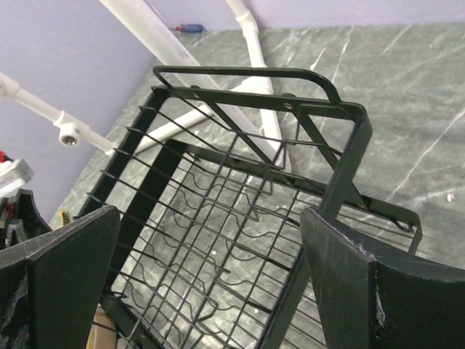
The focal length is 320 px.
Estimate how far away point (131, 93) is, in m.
0.89
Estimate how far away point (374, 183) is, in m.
0.40
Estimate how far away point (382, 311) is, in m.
0.07
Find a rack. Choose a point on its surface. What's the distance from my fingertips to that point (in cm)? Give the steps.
Where the fingertips would meet: at (209, 212), depth: about 14.9 cm
Rack: at (240, 199), depth: about 50.3 cm
Forward = object depth - fingertip depth = 50.3 - 14.9 = 35.4 cm
Right of the fingertips: about 3.5 cm
Down from the fingertips: about 2.4 cm
Straight-line distance = sqrt(forward^2 + right^2 + down^2) = sqrt(35.4^2 + 3.5^2 + 2.4^2) = 35.7 cm
